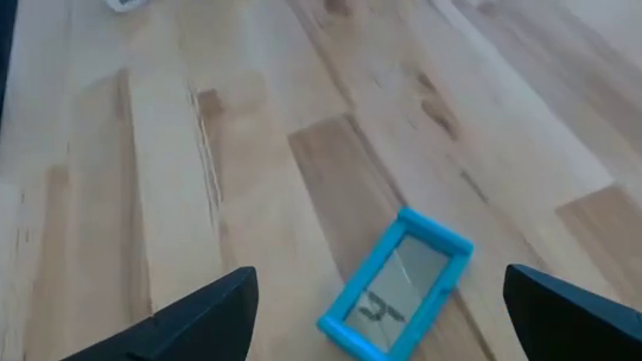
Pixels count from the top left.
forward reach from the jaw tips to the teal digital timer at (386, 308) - 0.043 m.
